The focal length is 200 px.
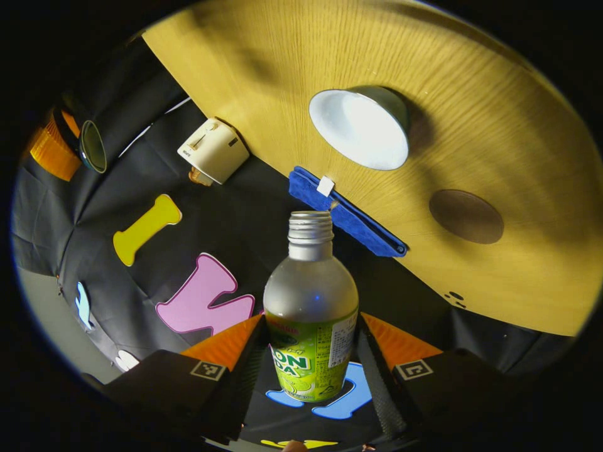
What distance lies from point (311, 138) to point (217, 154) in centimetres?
34.4

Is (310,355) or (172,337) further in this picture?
(172,337)

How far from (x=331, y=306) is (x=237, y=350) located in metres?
0.059

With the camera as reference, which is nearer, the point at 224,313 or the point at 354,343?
the point at 354,343

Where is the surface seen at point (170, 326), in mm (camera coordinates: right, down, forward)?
(-408, 345, 444)

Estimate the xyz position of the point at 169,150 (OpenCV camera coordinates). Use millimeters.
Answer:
(-425, -274, 497)

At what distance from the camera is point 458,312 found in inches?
17.38

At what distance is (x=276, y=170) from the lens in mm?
604

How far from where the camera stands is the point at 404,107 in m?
0.097

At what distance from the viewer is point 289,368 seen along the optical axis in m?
0.101

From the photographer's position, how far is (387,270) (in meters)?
0.502

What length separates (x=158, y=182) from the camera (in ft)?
1.763

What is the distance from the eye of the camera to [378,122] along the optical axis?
0.327 feet

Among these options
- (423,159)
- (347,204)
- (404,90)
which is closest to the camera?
(404,90)

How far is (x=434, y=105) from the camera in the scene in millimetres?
88

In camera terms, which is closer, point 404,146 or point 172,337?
point 404,146

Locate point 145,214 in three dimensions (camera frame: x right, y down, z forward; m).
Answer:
(-0.529, -0.047, 0.528)

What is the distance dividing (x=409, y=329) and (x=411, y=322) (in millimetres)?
25

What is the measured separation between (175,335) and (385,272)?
0.665 m

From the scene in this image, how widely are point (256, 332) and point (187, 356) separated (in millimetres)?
49

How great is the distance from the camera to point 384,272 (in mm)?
500

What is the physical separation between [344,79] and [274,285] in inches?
7.14

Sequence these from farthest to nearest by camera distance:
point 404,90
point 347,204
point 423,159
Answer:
1. point 347,204
2. point 423,159
3. point 404,90
